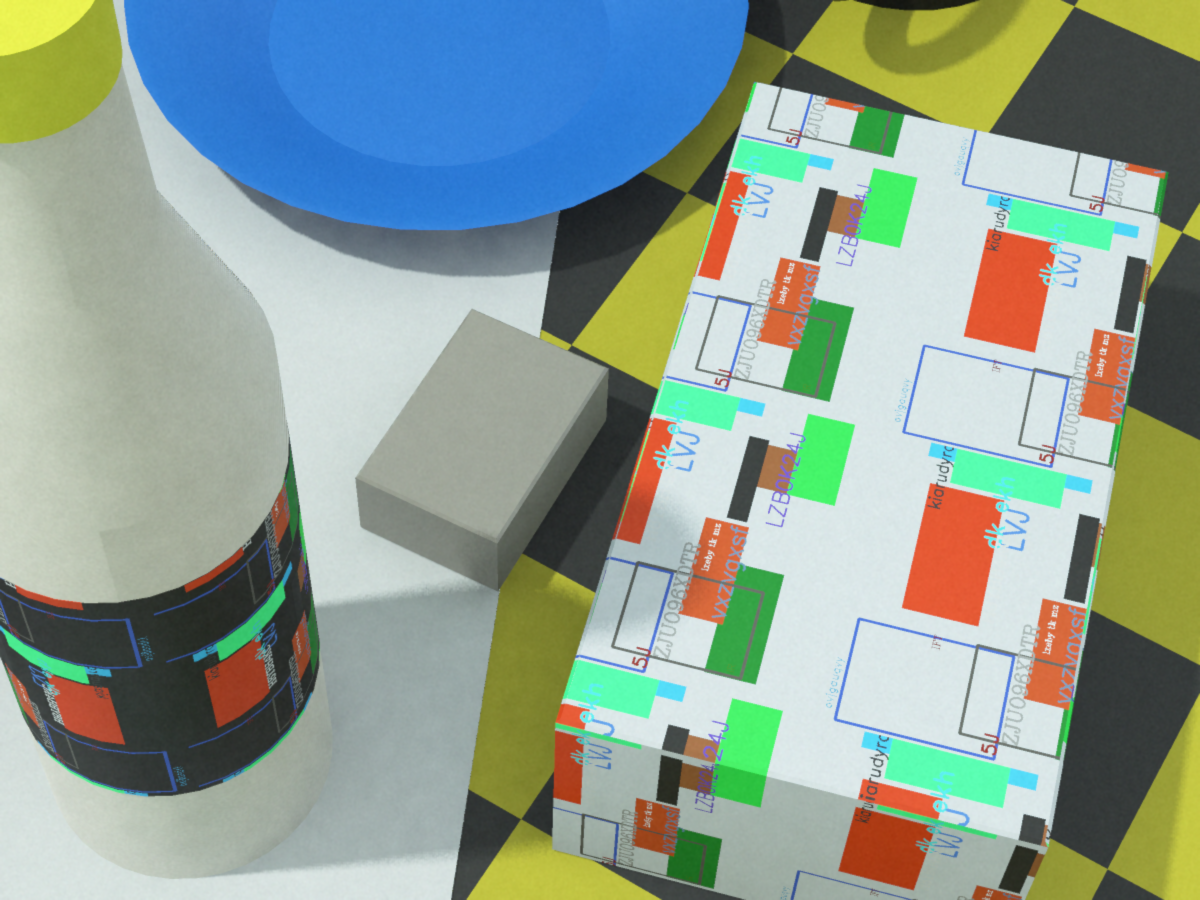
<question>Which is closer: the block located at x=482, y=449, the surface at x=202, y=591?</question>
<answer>the surface at x=202, y=591</answer>
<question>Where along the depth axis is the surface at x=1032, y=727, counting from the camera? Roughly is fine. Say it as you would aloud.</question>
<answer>forty-five centimetres</answer>
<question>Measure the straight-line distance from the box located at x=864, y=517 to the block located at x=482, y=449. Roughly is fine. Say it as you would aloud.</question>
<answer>nine centimetres</answer>
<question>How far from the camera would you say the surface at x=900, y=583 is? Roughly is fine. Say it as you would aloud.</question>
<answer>forty-seven centimetres</answer>
